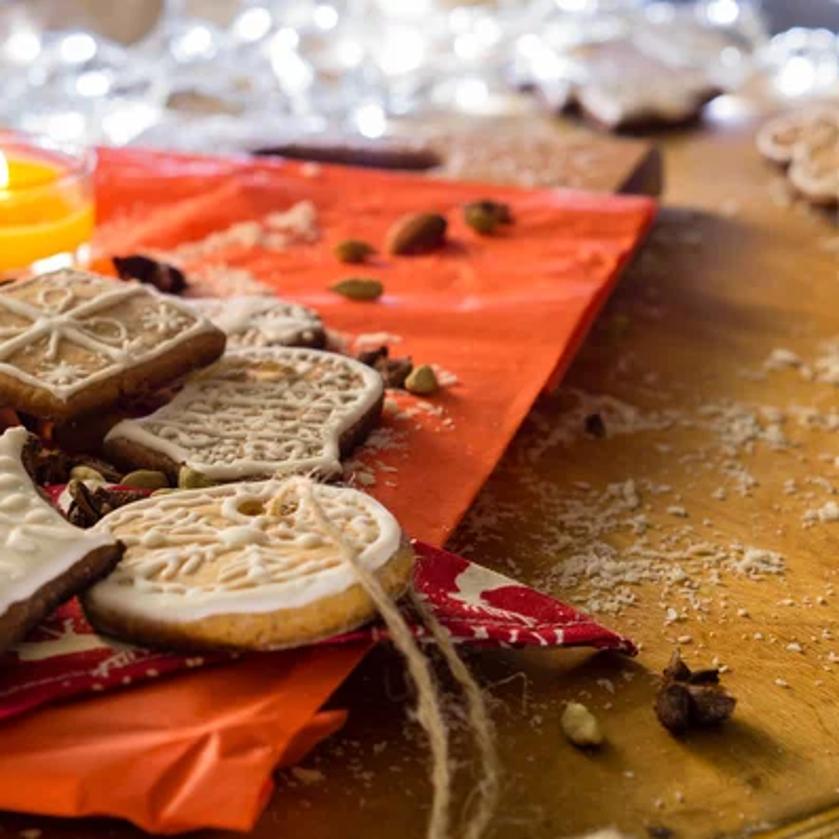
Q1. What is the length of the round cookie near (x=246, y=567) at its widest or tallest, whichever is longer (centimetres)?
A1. It's 6.2 cm long.

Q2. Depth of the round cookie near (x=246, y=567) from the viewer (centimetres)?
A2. I'd say 39.2 cm.

